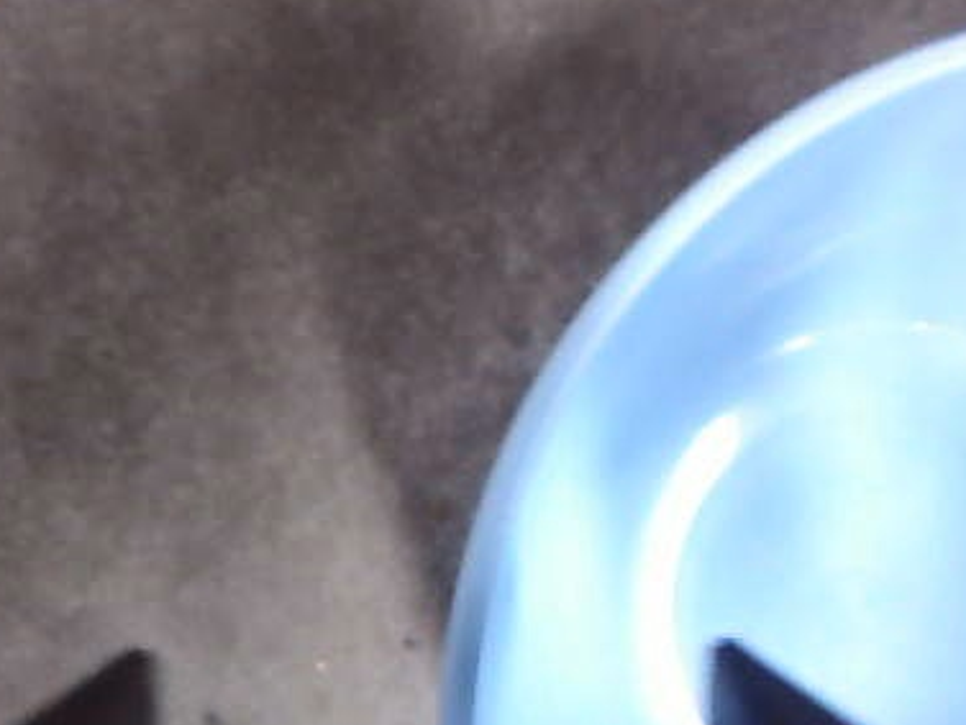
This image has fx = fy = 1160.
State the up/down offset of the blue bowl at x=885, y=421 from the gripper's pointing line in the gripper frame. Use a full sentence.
For the arm to point straight at the blue bowl, its up/down shift in the gripper's own frame is 13 mm up.
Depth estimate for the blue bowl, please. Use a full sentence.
The range from the camera to the blue bowl is 158 mm.
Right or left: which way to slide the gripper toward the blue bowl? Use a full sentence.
Aligning the TCP with the blue bowl requires a shift to the right.
